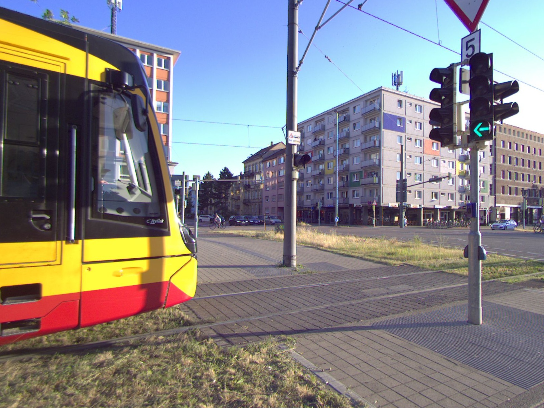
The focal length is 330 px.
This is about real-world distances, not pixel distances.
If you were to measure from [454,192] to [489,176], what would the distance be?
1240 centimetres

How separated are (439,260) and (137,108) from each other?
31.4ft

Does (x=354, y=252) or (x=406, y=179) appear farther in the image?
(x=406, y=179)

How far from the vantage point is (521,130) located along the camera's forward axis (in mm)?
70633

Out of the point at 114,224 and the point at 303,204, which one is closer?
the point at 114,224

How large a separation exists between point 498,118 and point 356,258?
653 centimetres

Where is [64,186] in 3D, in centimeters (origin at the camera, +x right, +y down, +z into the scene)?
(-203, -16, 342)

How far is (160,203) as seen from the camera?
4.06m

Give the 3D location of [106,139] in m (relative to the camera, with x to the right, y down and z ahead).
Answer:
(-2.62, -0.99, 5.53)

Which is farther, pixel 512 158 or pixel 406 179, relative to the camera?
pixel 512 158

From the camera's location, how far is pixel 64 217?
3.40m

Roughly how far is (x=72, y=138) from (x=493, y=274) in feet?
29.9

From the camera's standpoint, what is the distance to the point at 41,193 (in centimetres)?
330

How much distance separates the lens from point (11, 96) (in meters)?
4.68

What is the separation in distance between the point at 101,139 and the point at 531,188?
91884 mm

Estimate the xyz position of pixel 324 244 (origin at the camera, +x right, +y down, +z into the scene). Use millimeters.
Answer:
(2145, 1567, 13455)

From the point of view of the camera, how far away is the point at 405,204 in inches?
2261

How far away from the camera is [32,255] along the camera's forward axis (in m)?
3.25

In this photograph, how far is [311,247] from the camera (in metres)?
12.6

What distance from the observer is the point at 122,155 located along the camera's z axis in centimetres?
558

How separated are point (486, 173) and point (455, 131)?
72.6 m

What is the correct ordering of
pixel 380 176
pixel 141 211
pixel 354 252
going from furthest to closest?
pixel 380 176 > pixel 354 252 > pixel 141 211

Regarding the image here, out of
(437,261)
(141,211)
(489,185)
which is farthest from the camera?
(489,185)
